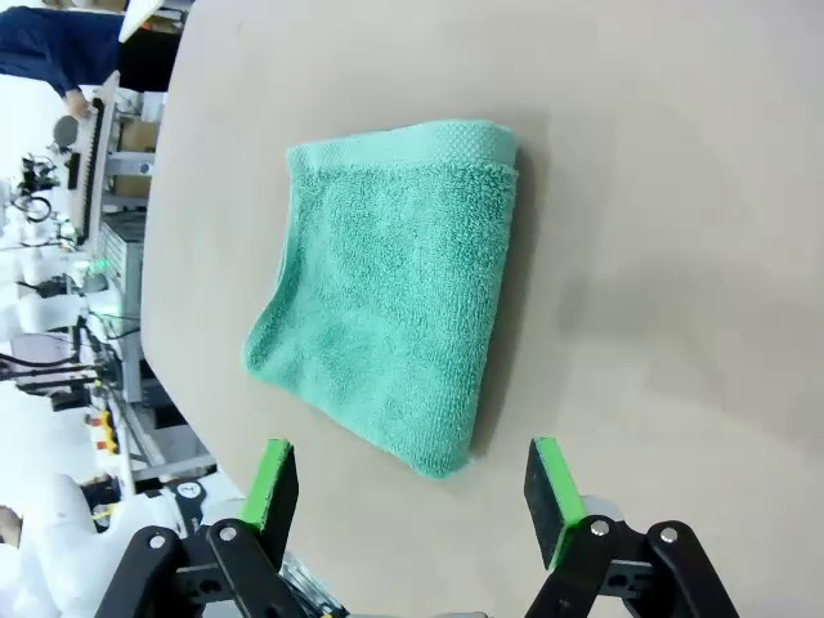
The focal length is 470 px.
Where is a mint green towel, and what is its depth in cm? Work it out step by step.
Pixel: (374, 328)
Endpoints: (351, 430), (408, 127)
Size in the image = √((408 − 351)² + (430 − 127)²) = 308 px
True size ≈ 16.6 cm
Depth = focal length × true size / size in the image = 470 × 16.6 / 308 = 25.3 cm
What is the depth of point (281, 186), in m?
0.365
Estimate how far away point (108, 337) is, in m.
1.441
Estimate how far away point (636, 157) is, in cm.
17.5
